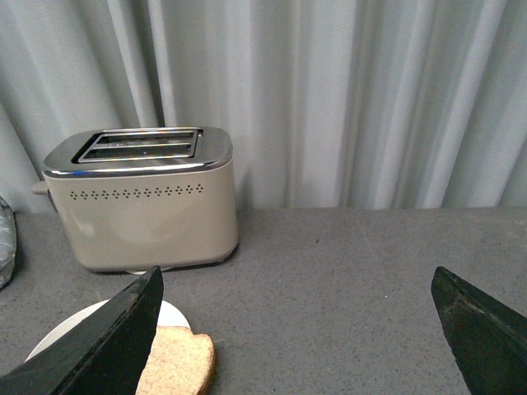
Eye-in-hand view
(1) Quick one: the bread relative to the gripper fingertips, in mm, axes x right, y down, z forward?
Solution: (-95, 146, 249)
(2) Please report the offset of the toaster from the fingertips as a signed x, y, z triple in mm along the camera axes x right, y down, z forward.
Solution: (-168, -27, 329)
